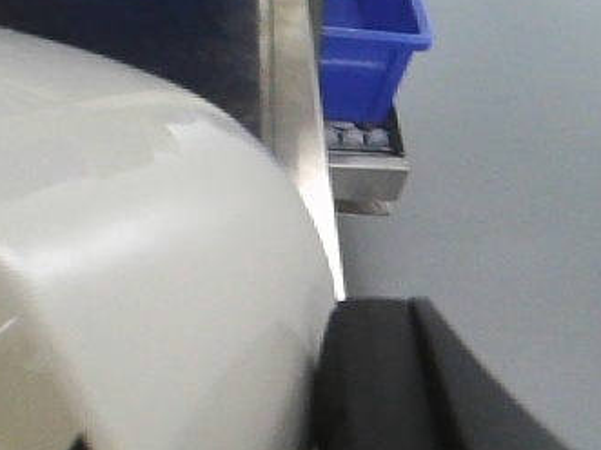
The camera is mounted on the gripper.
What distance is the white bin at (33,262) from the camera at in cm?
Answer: 7 centimeters
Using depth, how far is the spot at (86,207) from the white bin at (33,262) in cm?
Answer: 1 centimeter
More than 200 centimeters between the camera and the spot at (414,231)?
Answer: no
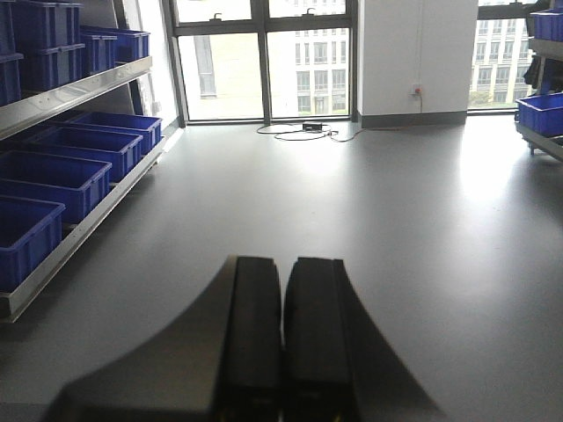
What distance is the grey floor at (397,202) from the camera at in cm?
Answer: 227 centimeters
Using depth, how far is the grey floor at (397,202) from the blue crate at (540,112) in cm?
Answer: 97 centimeters
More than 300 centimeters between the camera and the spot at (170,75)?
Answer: yes
